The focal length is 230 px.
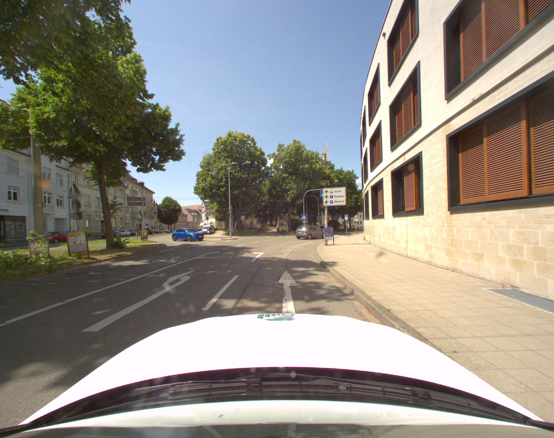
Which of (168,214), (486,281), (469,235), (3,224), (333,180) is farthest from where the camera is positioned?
(168,214)

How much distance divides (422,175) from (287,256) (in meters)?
6.63

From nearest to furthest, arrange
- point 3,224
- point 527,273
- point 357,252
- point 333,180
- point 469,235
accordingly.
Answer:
point 527,273 → point 469,235 → point 357,252 → point 3,224 → point 333,180

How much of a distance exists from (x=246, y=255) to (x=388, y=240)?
24.1 ft

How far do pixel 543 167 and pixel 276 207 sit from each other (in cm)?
3943

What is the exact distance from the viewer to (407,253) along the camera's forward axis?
939cm

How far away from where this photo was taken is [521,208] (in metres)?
4.42

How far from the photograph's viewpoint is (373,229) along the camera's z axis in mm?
15048

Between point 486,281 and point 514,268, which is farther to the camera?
point 486,281

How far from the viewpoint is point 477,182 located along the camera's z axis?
578cm

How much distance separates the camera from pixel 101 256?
1142 cm

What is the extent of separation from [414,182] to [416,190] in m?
0.28

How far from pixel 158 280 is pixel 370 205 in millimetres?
13647

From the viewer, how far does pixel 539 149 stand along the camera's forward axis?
14.3ft

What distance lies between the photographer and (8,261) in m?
8.11

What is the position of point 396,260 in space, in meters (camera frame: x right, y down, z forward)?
(4.36, 1.52, 8.58)

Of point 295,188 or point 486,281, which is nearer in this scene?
point 486,281

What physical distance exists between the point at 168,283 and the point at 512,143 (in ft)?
27.9

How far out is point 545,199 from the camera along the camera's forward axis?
13.0 feet

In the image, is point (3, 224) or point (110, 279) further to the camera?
point (3, 224)

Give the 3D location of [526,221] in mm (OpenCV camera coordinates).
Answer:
(4535, 61, 4331)

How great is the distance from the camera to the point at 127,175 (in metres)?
17.4

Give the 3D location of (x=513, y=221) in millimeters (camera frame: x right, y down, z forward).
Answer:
(4549, 54, 4568)
